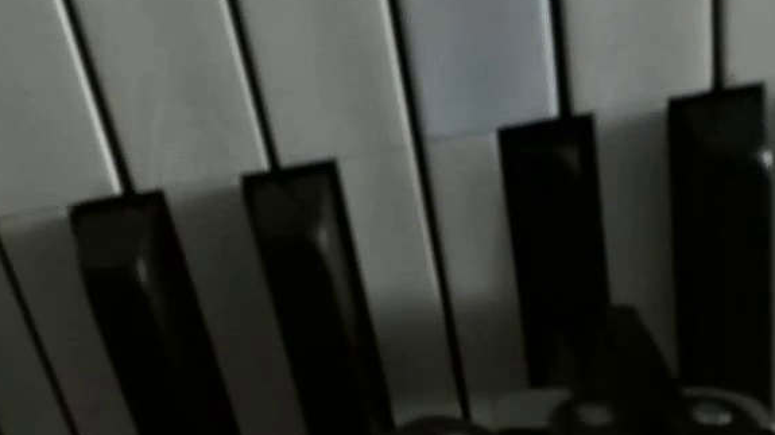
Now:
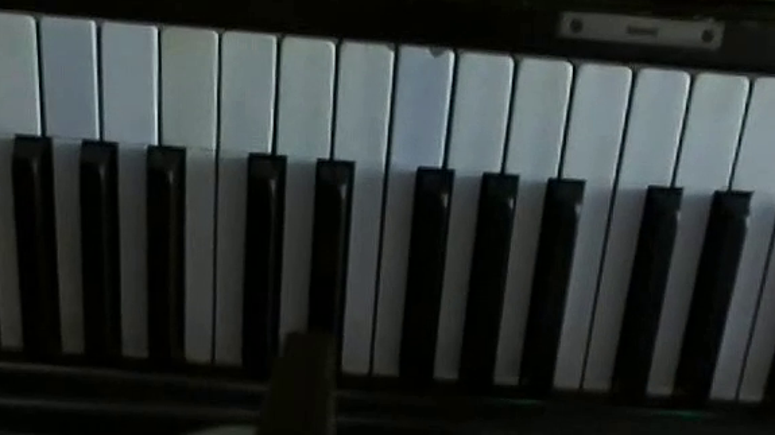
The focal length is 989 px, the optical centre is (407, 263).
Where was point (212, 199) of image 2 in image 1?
[27, 335]
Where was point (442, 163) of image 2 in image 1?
[559, 104]
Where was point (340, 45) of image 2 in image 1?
out of view
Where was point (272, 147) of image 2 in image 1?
[123, 178]
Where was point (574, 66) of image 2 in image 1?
out of view
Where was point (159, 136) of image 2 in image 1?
out of view
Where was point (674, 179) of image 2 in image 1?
out of view
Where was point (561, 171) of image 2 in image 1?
out of view
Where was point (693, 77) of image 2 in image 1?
out of view
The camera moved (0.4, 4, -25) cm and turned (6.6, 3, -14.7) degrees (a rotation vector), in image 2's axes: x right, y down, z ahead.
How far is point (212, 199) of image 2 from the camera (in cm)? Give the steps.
Match in image 1: (27, 335)
Lens distortion: small
With the camera's turn undone = (27, 335) rotated by (-6.6, -3, 14.7) degrees = (-58, 343)
Shift in x = -58 - 212 = -270 px
Pixels from centre = -58 - 407 = -465 px
Depth = (focal length * move right - pixels from centre * move ahead) / shift = (989 * 0.4 - (-465) * (-25)) / (-270) = (395.6 - 11625) / (-270) = -11229.4 / (-270) = 41.6 cm
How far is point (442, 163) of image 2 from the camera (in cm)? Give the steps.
Match in image 1: (559, 104)
Lens distortion: small
With the camera's turn undone = (559, 104) rotated by (-6.6, -3, 14.7) degrees = (526, 255)
Shift in y = 255 - 163 = 92 px
Pixels from centre = 255 - 263 = -8 px
Depth = (focal length * move down - pixels from centre * move ahead) / shift = (989 * 4 - (-8) * (-25)) / 92 = (3956 - 200) / 92 = 3756 / 92 = 40.8 cm
